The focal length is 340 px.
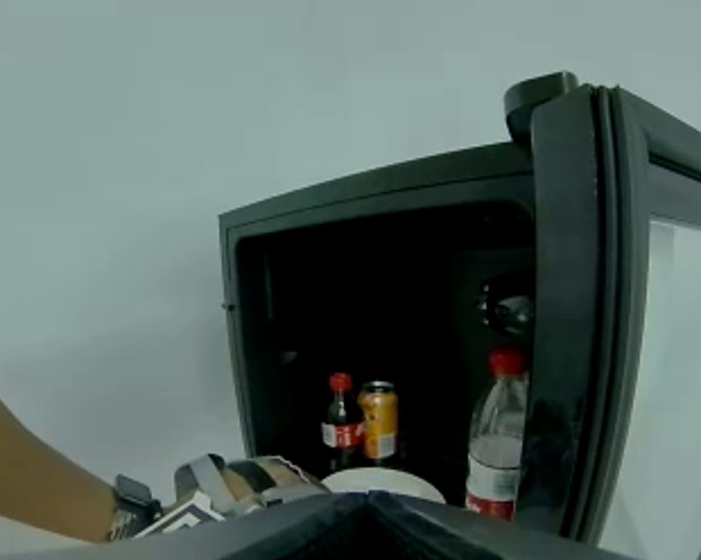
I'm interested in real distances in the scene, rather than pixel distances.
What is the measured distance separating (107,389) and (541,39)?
0.991 metres

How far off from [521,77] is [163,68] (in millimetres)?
672

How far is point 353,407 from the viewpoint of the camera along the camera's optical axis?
1.437 feet

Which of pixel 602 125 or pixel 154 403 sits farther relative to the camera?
pixel 154 403

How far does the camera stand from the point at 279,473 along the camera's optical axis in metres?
0.273

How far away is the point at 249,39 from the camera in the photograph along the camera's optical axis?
2.377 ft

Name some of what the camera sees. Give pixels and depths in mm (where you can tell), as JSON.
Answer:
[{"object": "water bottle", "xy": [498, 434]}, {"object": "small dark bottle", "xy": [344, 421], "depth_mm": 424}]

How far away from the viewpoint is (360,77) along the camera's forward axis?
755mm

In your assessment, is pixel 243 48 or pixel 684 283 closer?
pixel 684 283

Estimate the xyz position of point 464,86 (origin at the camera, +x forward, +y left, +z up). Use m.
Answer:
(0.605, -0.211, 0.376)

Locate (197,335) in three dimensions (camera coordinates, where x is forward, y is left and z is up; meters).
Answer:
(0.658, 0.310, -0.106)

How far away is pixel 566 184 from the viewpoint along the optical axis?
122mm

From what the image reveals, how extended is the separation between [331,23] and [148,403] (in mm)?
962

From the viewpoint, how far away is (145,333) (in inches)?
23.39

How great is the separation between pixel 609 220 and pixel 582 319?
4.0 centimetres

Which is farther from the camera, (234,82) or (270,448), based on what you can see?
(234,82)

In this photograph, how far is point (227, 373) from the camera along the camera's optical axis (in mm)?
691

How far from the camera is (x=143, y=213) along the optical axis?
1.959ft
